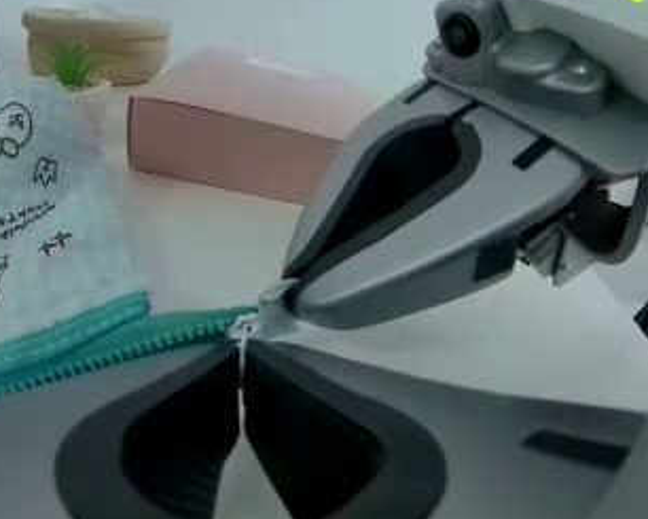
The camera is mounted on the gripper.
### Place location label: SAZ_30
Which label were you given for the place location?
SAZ_30

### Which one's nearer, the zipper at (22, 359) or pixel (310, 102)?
The zipper at (22, 359)

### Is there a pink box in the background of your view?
Yes, a pink box sits in the background.

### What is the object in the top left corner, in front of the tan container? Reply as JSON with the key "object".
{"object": "small green potted plant"}

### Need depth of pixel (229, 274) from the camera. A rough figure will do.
168 millimetres

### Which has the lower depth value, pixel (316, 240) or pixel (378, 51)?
Pixel (316, 240)

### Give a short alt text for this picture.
Robot grippers handling a zippered pouch

